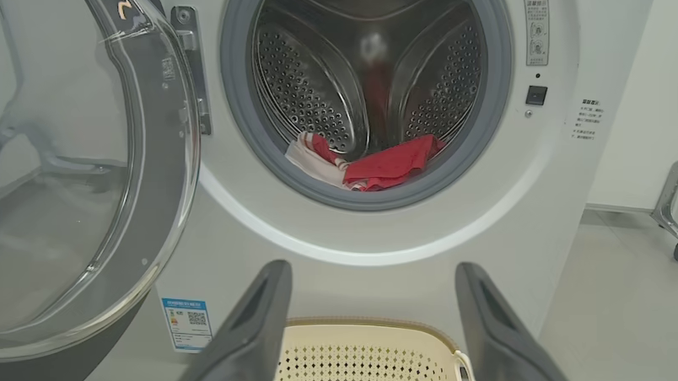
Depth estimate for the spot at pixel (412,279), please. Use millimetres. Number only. 567
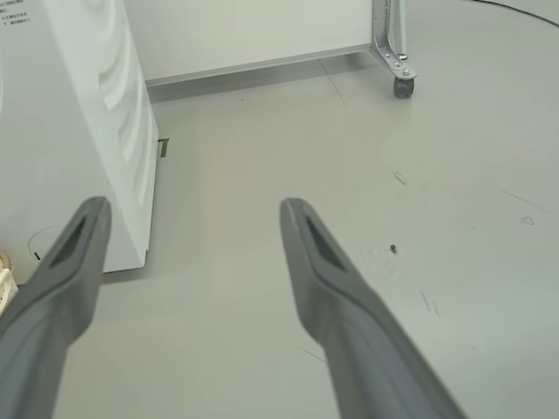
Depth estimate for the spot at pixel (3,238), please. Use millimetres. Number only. 583
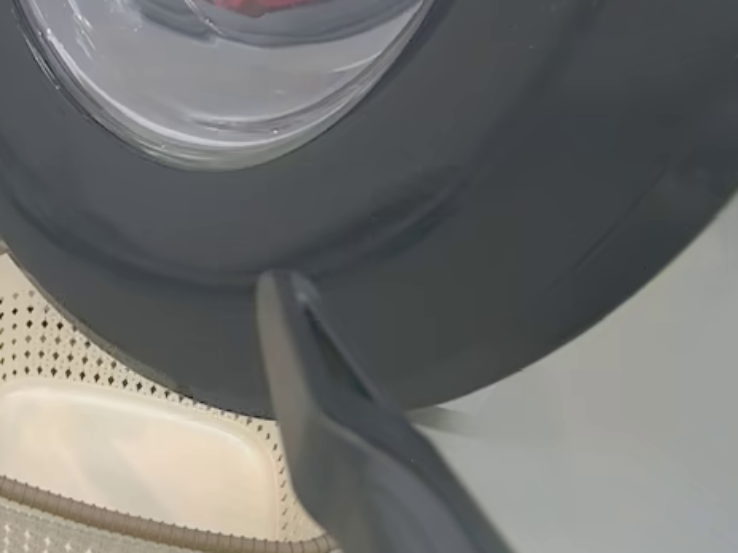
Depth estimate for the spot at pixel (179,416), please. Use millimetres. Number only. 641
